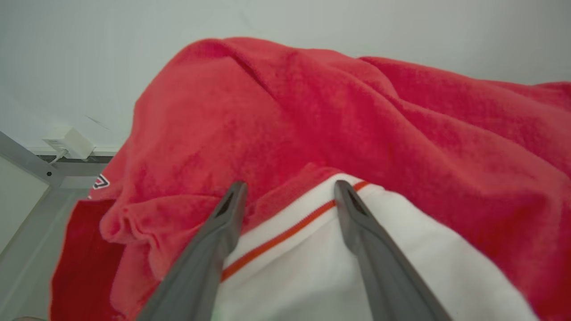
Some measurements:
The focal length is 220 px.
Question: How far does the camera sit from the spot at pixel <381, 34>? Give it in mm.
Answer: 310 millimeters

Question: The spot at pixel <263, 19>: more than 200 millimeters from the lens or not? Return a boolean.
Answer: True

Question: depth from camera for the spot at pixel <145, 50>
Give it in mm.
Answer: 358 millimeters

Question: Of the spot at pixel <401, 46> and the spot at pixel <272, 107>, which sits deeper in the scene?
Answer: The spot at pixel <401, 46>

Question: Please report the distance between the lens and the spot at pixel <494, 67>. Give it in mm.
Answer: 308 millimeters

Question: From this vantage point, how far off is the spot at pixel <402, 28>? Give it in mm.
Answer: 297 millimeters

